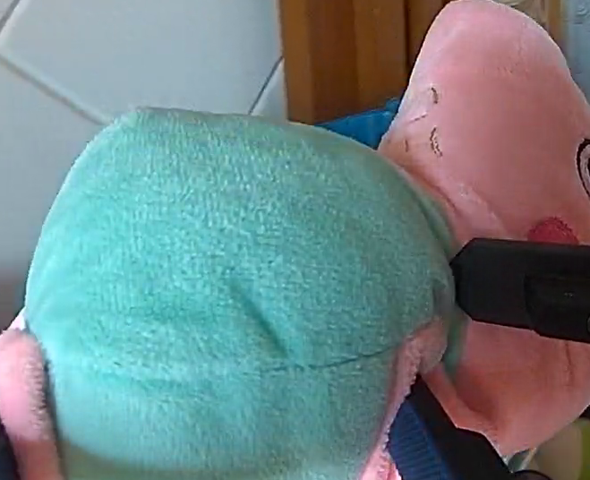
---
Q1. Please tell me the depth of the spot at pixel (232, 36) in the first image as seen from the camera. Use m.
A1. 0.925m

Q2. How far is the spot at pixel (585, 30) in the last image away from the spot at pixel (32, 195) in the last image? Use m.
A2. 1.438m

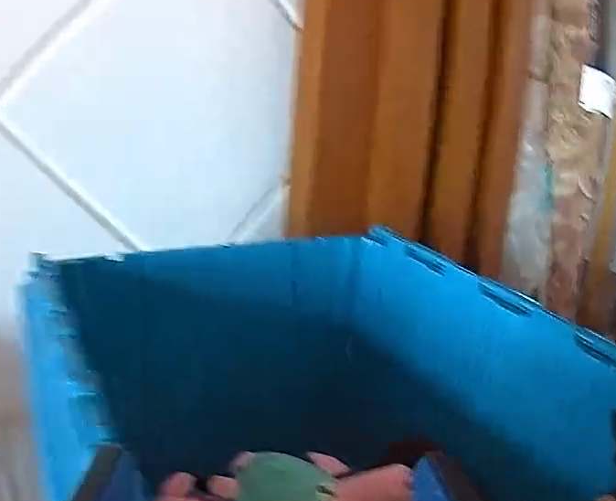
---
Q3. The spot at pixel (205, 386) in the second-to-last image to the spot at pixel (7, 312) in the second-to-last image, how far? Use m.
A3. 0.741m

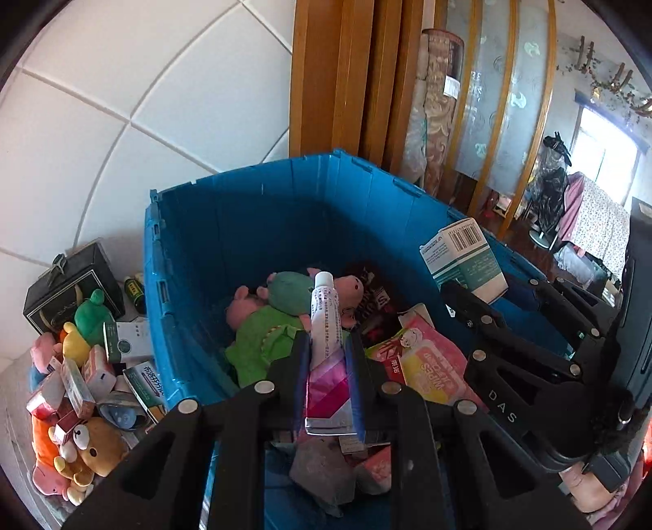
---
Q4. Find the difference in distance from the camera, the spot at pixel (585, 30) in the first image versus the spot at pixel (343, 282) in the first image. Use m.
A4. 1.201m

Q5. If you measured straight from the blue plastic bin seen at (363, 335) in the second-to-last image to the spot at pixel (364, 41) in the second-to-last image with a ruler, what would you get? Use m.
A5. 0.454m

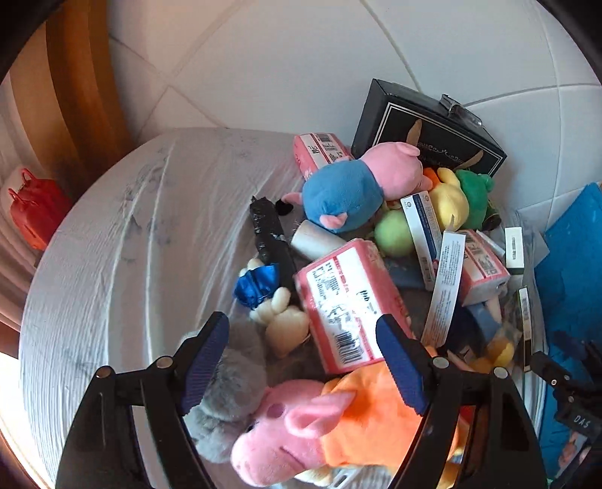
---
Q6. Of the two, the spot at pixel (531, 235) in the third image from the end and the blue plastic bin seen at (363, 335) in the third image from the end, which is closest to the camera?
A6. the blue plastic bin seen at (363, 335) in the third image from the end

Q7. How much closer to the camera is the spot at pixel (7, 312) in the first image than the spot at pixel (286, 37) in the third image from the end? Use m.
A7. 0.174m

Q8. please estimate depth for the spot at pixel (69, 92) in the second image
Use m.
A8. 0.704m

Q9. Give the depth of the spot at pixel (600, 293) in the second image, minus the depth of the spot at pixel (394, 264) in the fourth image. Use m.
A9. 1.129m

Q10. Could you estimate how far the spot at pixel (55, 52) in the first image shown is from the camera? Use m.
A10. 0.675m

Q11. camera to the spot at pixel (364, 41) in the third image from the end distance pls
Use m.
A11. 0.832m

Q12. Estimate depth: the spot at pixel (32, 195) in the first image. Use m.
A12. 0.709m

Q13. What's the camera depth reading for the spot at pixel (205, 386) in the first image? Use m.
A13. 0.096m

